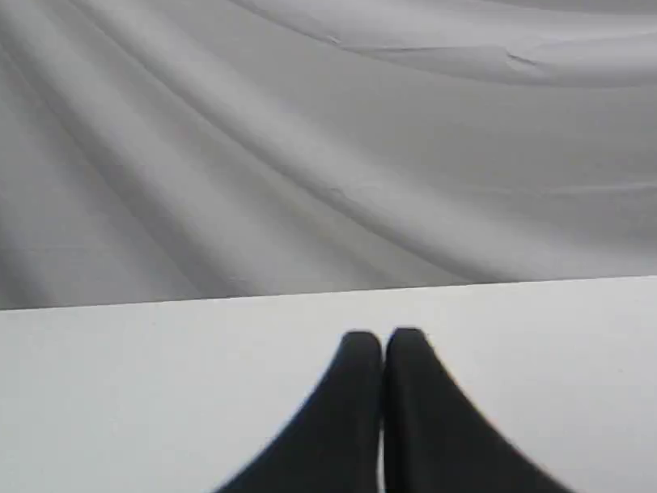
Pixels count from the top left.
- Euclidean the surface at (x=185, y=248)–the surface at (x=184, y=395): 739 mm.
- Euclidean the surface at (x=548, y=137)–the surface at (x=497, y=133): 84 mm.
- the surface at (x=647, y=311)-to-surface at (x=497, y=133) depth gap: 539 mm.
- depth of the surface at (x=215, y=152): 1227 mm.
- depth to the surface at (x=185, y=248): 1300 mm.
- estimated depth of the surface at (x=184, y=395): 584 mm.
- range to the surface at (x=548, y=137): 1168 mm.
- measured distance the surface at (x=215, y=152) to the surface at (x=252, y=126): 79 mm.
